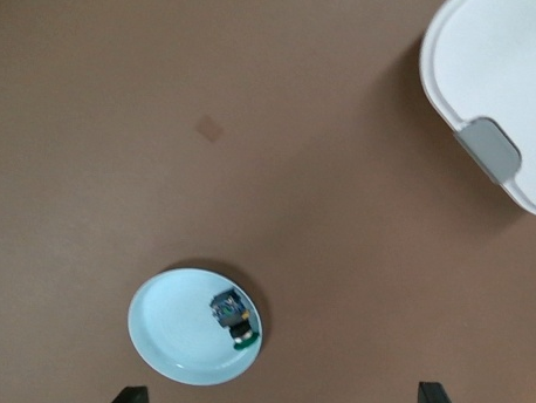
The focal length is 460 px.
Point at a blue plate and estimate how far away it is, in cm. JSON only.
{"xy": [171, 333], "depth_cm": 64.8}
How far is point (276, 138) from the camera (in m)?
0.551
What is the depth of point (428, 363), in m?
0.648
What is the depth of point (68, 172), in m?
0.572
